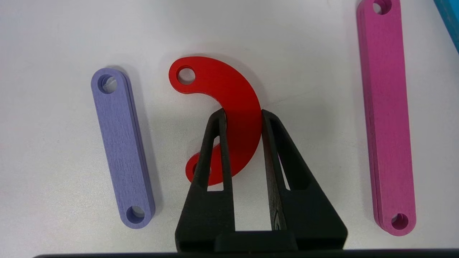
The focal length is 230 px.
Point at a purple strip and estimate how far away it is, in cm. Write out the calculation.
Pixel: (122, 147)
Edge pixels: (107, 67), (141, 228)
Size in pixels = sqrt((141 - 107)^2 + (228 - 67)^2) = 165 px
Actual size ≈ 8.8 cm
Depth = focal length * actual size / size in pixels = 230 * 8.8 / 165 = 12.3 cm
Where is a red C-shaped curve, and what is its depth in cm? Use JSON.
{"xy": [230, 89], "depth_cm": 11.5}
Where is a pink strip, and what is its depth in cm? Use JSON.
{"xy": [387, 118], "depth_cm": 11.9}
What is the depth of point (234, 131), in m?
0.118
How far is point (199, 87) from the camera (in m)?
0.118
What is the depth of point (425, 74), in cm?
12.4
